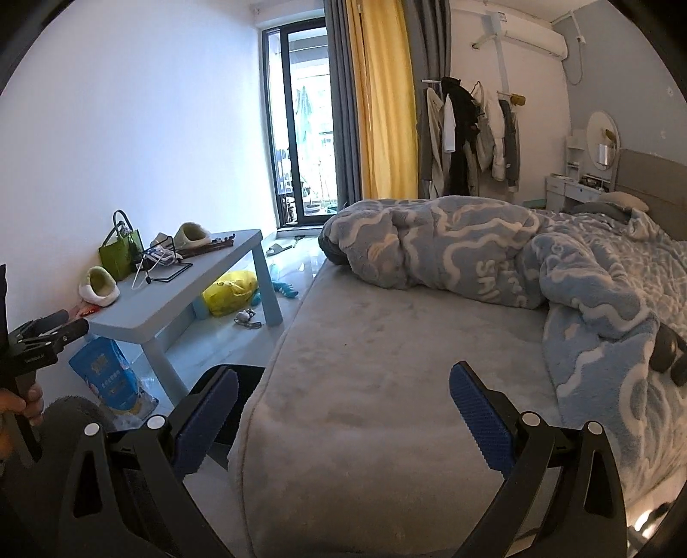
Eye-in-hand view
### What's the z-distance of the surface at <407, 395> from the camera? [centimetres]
29.4

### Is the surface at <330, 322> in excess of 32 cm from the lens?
yep

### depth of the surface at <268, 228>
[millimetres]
2396

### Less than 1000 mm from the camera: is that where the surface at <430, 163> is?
nope

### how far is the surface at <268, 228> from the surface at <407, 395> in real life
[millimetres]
2356

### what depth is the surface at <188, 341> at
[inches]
45.3

